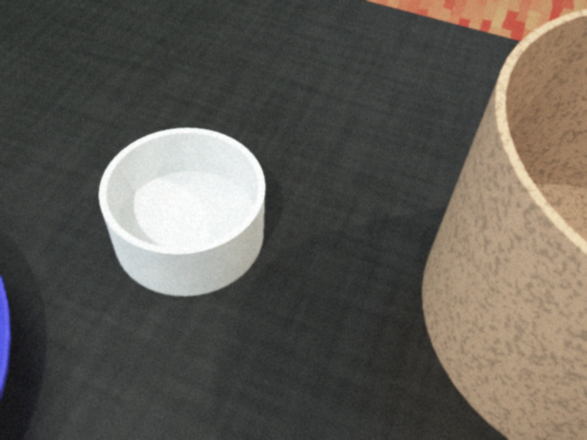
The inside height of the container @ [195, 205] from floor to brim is 2.4 cm.
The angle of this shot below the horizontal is 53 degrees.
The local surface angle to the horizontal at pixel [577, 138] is 90 degrees.
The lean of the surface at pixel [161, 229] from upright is 90 degrees.
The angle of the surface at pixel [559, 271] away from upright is 0 degrees.
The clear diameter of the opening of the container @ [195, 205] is 5.9 cm.
